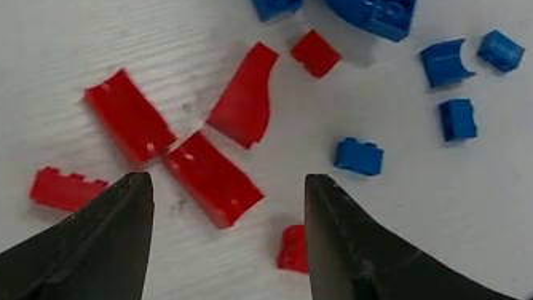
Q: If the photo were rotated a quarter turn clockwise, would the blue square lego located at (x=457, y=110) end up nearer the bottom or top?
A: bottom
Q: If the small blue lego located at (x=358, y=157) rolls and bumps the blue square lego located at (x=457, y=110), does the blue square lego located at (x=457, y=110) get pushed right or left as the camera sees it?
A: right
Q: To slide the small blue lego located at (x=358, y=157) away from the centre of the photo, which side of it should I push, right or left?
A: left
